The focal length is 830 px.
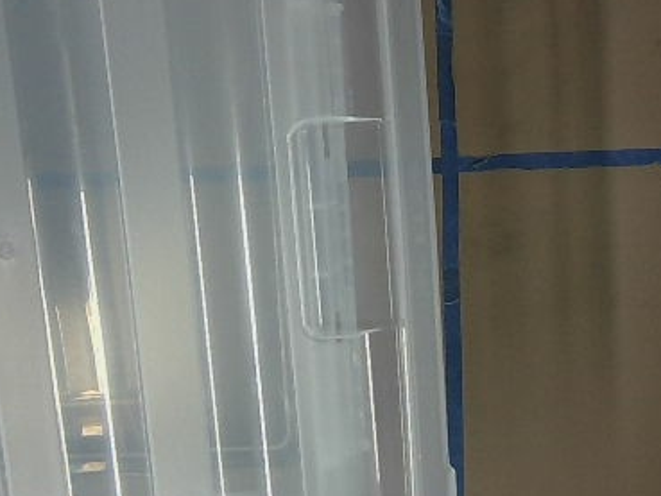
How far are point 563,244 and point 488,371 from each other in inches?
3.60

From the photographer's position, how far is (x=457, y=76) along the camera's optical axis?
1.600 ft

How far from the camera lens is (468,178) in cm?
49.7

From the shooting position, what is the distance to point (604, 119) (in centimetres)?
48.5

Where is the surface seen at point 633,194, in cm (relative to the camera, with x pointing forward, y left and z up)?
(49.1, -18.2, 3.2)

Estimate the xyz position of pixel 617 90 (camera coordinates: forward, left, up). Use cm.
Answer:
(48.2, -16.9, 9.3)

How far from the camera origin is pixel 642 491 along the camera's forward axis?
521 millimetres

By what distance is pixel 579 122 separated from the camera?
48.7 centimetres

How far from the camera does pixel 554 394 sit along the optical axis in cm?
51.5

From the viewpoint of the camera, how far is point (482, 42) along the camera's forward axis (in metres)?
0.483

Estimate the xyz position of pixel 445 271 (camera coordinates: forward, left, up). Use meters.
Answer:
(0.508, -0.070, -0.014)

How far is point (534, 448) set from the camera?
0.521 meters

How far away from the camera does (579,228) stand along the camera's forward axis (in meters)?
0.497

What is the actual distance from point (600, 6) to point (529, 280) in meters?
0.167
